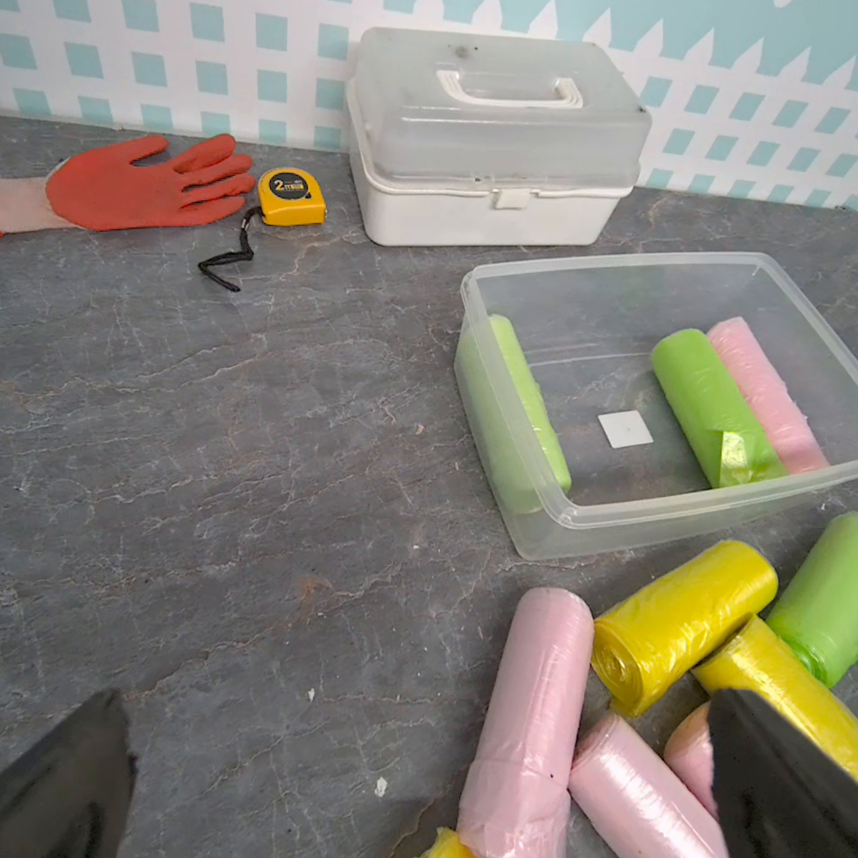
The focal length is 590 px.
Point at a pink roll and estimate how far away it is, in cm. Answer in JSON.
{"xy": [512, 816], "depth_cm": 28.0}
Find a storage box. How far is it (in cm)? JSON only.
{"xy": [593, 310], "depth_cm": 49.8}
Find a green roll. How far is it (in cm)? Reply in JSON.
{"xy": [833, 604], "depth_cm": 38.6}
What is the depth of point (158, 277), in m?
0.493
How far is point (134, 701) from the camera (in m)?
0.321
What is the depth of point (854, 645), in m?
0.372
